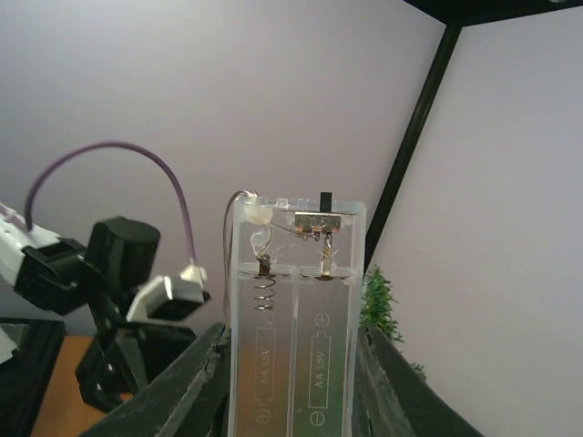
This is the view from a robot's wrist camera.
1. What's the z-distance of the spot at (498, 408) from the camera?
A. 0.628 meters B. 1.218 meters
A
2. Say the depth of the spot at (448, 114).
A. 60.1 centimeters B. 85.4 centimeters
B
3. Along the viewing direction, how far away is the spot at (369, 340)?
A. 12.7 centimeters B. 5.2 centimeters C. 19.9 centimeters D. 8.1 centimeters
D
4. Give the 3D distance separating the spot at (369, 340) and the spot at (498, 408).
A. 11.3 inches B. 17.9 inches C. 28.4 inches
C
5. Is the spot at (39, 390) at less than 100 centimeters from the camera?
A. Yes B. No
A
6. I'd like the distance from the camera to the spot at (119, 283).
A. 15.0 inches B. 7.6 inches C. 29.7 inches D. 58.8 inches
A
